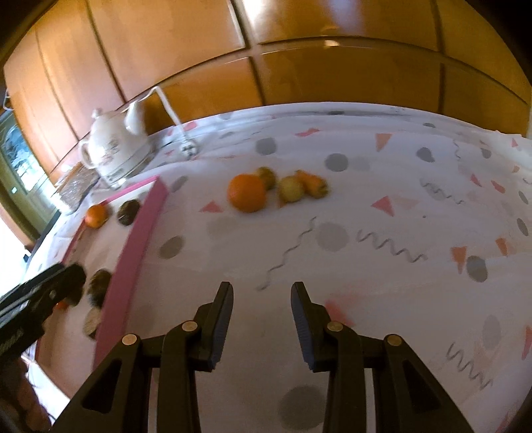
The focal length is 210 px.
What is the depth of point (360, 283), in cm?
13.7
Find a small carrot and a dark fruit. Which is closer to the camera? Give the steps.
Small carrot: at (316, 188), depth ≈ 19.2 cm
Dark fruit: at (128, 211), depth ≈ 23.6 cm
Depths: 19.2 < 23.6
Answer: small carrot
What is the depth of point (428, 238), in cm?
14.0
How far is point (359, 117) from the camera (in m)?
0.293
